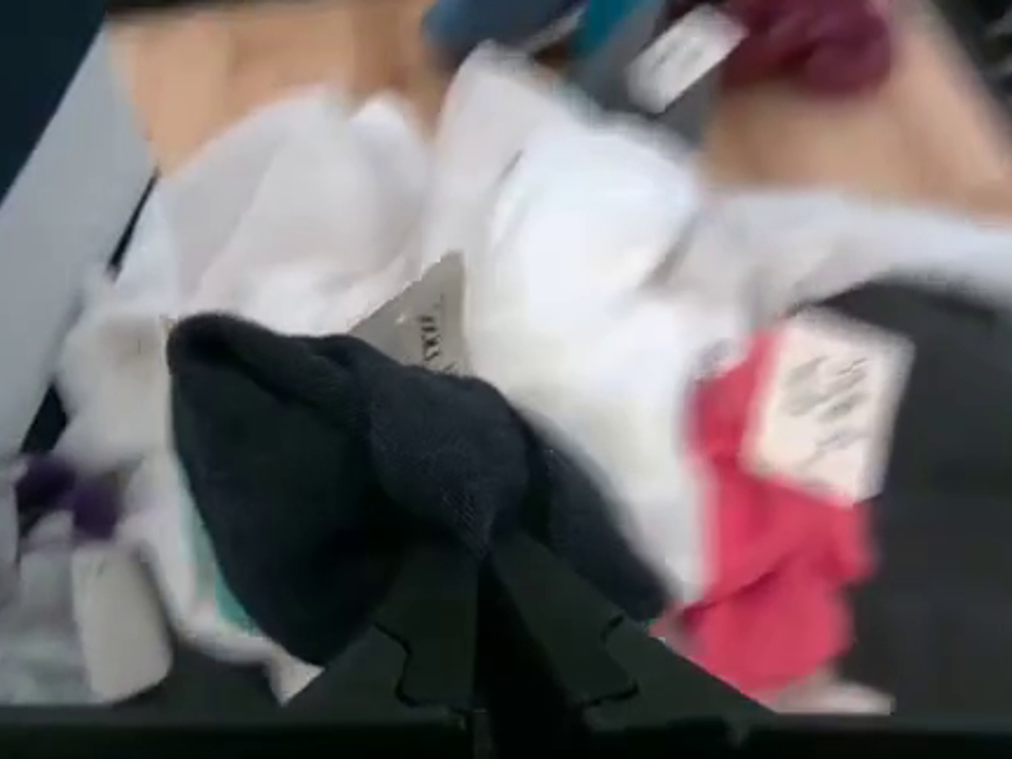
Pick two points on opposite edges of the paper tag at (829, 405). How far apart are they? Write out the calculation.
True size ~ 3.7 cm
Edges: (762, 386), (891, 424)
Size in the image = sqrt((891 - 762)**2 + (424 - 386)**2) = 134 px
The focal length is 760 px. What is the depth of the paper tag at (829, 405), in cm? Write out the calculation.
Depth = focal length * true size / size in the image = 760 * 3.7 / 134 = 21.0 cm
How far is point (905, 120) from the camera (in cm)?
43.0
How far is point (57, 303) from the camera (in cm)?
28.4
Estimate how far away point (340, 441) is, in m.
0.116
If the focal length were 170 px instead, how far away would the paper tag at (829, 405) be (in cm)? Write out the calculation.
Depth = focal length * true size / size in the image = 170 * 3.7 / 134 = 4.7 cm
